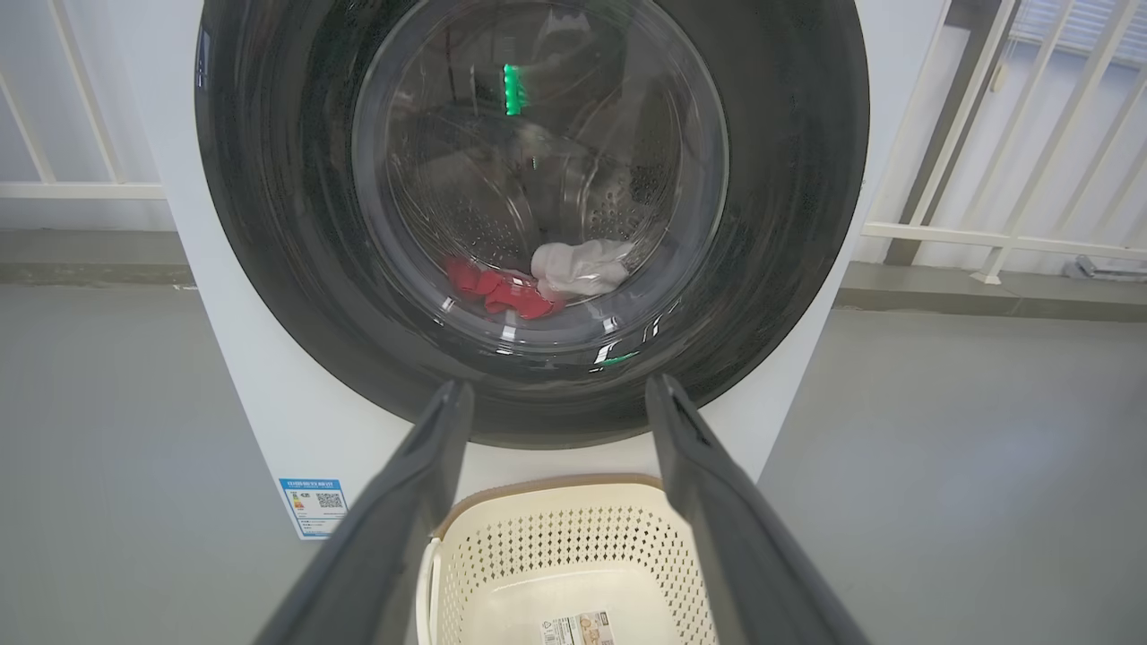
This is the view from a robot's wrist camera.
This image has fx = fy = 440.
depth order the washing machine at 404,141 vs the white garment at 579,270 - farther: The white garment
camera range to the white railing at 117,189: 96 centimetres
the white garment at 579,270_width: 5 centimetres
